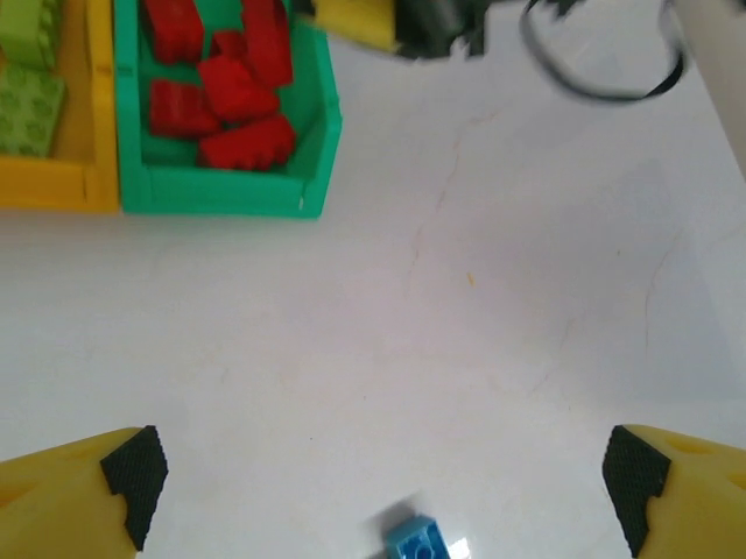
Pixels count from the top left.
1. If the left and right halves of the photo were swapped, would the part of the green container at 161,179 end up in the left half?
no
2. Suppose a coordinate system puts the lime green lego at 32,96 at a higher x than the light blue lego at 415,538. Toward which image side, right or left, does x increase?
left
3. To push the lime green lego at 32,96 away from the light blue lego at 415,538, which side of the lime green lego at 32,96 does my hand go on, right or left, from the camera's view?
right
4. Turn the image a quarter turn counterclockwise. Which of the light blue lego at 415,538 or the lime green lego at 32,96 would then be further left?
the lime green lego
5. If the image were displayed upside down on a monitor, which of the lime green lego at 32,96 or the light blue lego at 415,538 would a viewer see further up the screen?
the light blue lego
